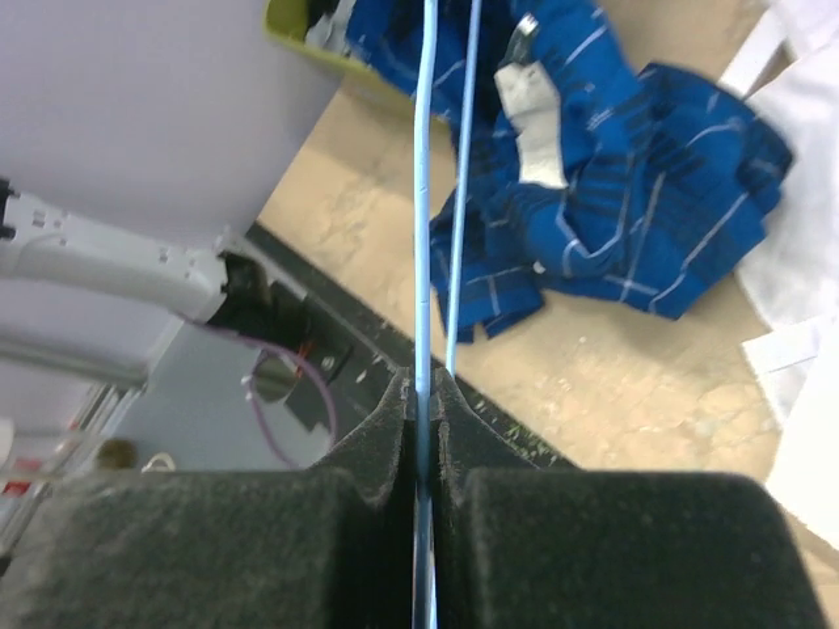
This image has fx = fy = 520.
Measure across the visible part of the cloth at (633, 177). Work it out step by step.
Physical span ≈ 24.8 cm
Endpoints: (471, 166), (779, 188)
Span in the image = √((779 - 471)² + (188 - 166)²) = 309 px
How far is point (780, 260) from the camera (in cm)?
40.7
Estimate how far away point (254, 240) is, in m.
0.828
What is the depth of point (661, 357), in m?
0.440
